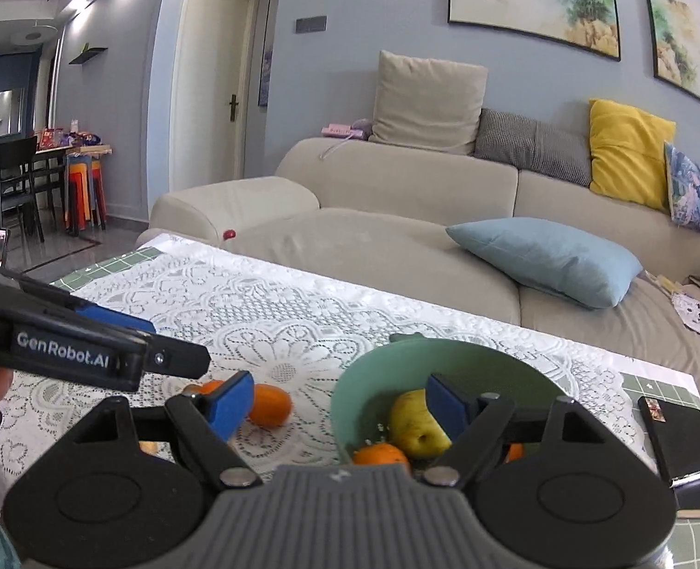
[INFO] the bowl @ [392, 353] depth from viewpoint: 29cm
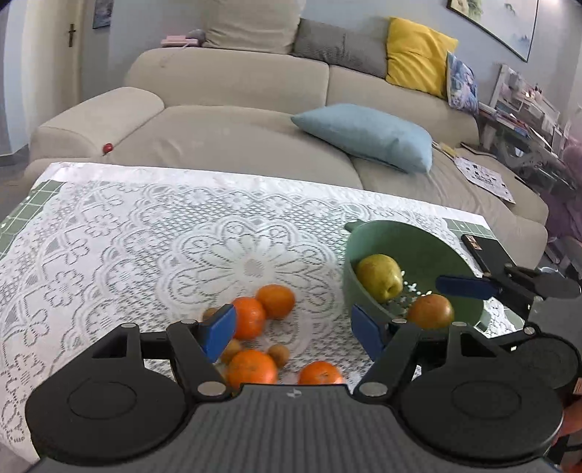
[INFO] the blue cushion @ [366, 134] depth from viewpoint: 75cm
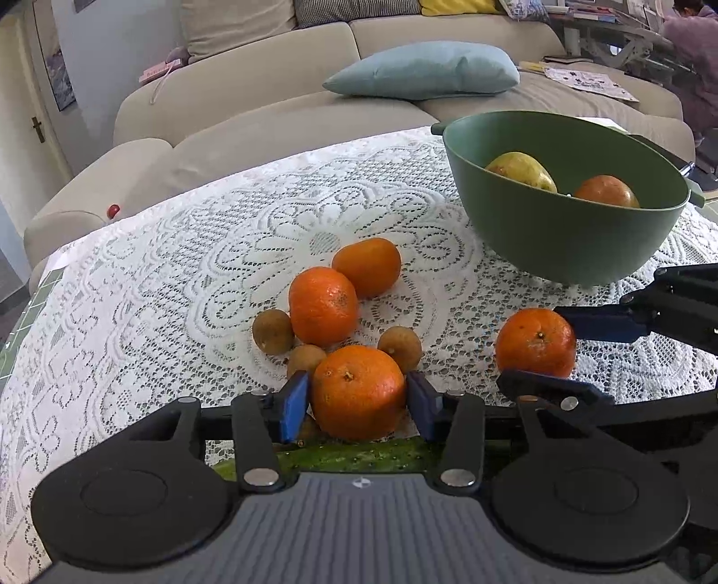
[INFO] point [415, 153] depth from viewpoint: 41cm
